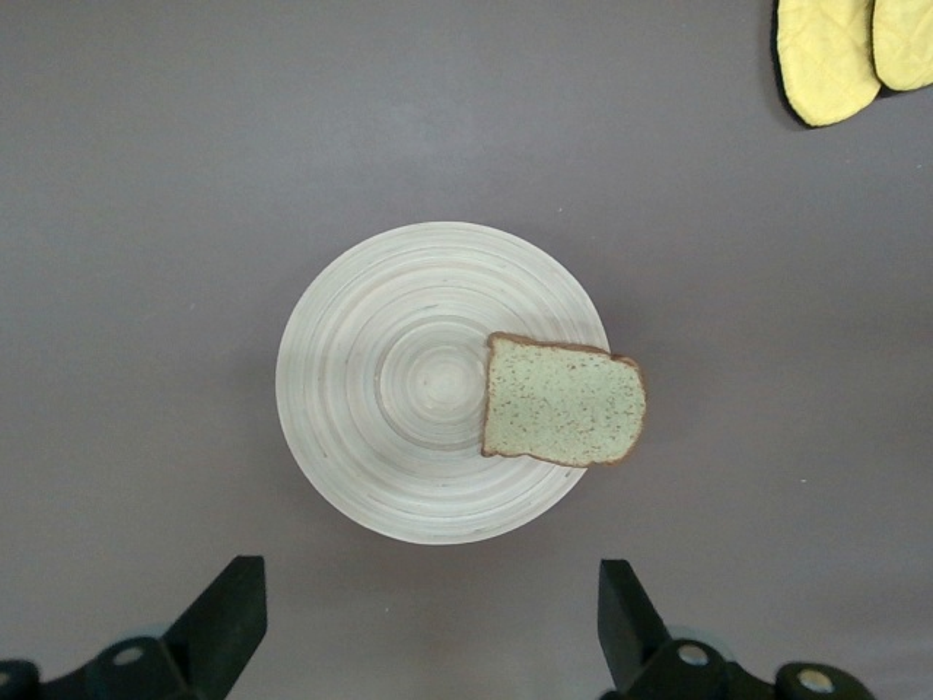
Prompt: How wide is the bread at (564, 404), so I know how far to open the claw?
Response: Somewhere near 13.8 centimetres.

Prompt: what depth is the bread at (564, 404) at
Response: It's about 50.0 centimetres away.

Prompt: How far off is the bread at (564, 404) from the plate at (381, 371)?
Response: Straight line: 17.0 centimetres.

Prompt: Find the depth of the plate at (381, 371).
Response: About 52.3 centimetres from the camera.

